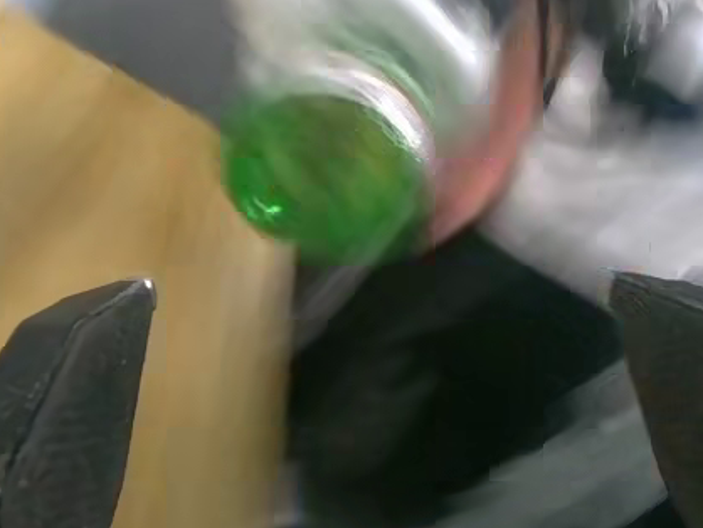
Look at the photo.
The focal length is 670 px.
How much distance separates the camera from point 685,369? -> 8.3 cm.
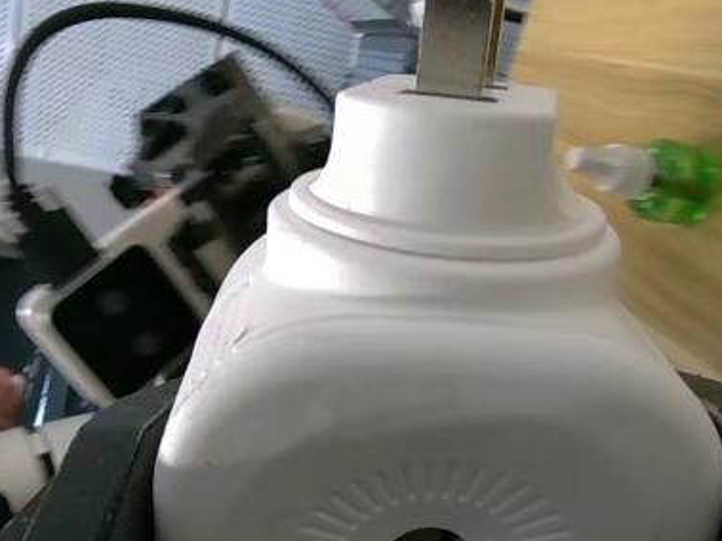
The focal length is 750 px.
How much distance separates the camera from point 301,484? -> 6.7 cm.
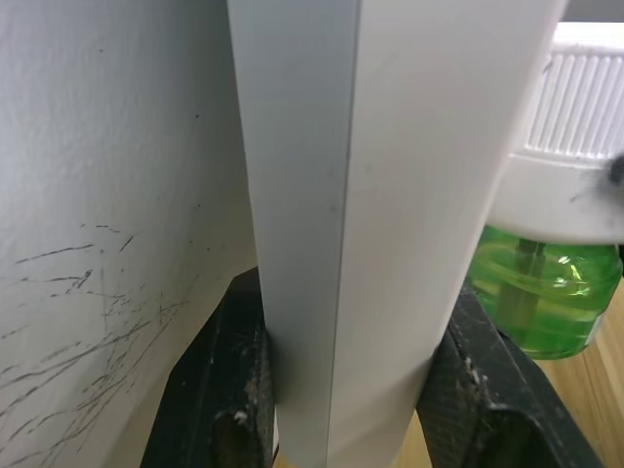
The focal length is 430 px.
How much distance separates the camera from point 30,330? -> 6.5 cm.
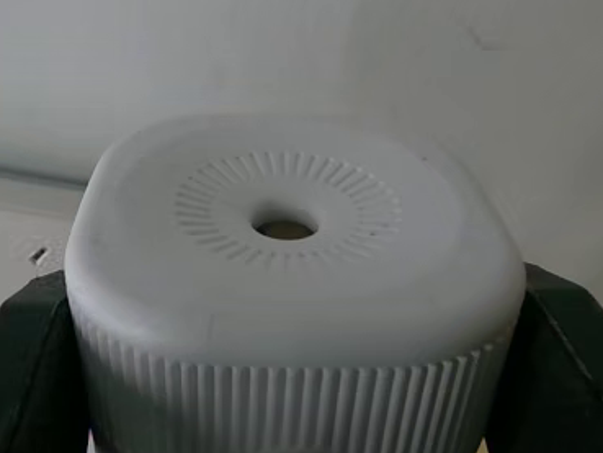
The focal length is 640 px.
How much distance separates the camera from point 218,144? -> 9.7 cm.
